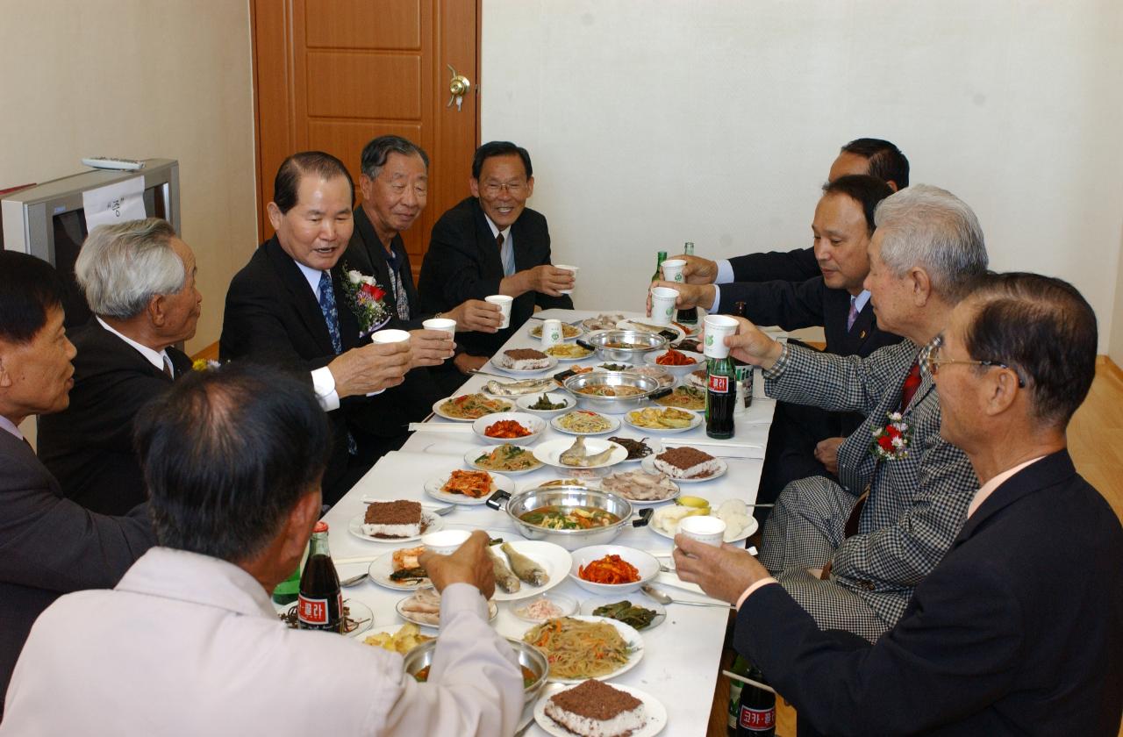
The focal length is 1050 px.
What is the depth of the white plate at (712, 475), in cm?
264.1
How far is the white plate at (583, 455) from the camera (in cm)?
274.8
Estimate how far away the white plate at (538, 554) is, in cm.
207.6
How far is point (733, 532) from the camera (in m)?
2.254
